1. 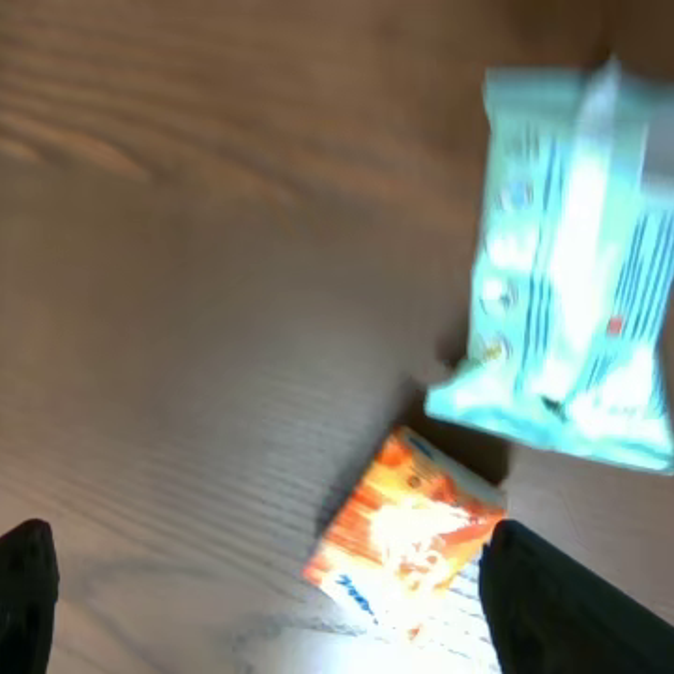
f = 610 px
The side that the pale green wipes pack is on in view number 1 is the right.
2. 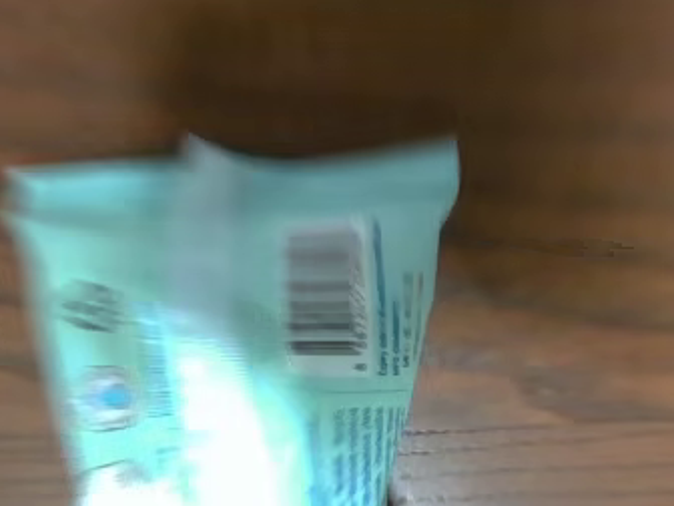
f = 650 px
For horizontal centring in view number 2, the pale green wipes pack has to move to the right.
